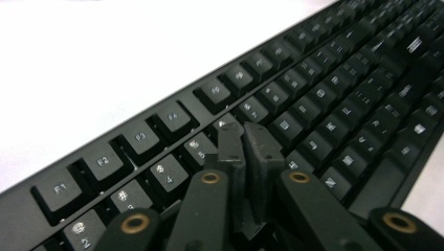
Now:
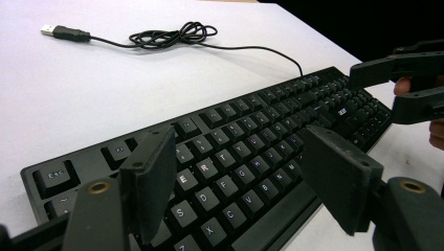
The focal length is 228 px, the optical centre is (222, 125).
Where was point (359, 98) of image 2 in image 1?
[439, 17]
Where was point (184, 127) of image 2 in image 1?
[169, 121]
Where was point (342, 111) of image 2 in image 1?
[414, 45]
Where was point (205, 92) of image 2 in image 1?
[204, 45]
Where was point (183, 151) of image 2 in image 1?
[173, 166]
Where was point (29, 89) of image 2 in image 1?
out of view
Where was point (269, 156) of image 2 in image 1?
[311, 148]
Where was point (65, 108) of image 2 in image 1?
out of view
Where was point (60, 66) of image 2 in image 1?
out of view
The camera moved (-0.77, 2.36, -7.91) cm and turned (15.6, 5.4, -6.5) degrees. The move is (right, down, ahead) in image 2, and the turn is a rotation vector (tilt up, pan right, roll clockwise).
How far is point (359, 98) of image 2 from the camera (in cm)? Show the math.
Same point in image 1: (439, 17)
Lens distortion: small
Without the rotation = (439, 17) rotated by (-15.6, -5.4, 6.5) degrees = (395, 111)
Parallax in x = 395 - 359 = 36 px
Pixels from centre = 395 - 222 = 173 px
Depth = (focal length · move right - pixels from centre · move ahead) / parallax = (228 · (-0.77) - 173 · (-7.91)) / 36 = (-175.56 - (-1368.43)) / 36 = 1192.87 / 36 = 33.1 cm
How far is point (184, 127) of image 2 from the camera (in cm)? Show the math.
Same point in image 1: (169, 121)
Lens distortion: small
Without the rotation = (169, 121) rotated by (-15.6, -5.4, 6.5) degrees = (141, 177)
Parallax in y = 177 - 127 = 50 px
Pixels from centre = 177 - 125 = 52 px
Depth = (focal length · move down - pixels from centre · move ahead) / parallax = (228 · 2.36 - 52 · (-7.91)) / 50 = (538.08 - (-411.32)) / 50 = 949.4 / 50 = 19.0 cm
